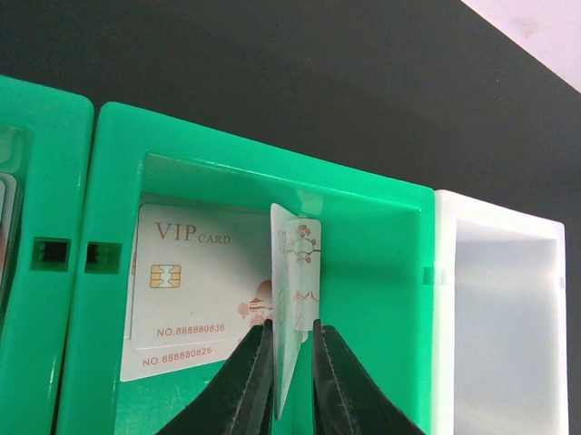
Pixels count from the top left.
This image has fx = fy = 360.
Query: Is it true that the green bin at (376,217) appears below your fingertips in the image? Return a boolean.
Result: False
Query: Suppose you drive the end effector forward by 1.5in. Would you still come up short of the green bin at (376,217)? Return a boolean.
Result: True
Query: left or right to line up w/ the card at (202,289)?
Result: left
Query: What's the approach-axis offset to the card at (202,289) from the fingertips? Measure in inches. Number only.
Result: 1.7
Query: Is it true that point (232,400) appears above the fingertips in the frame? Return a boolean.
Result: False
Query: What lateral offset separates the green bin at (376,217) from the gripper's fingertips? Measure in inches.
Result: right by 1.3
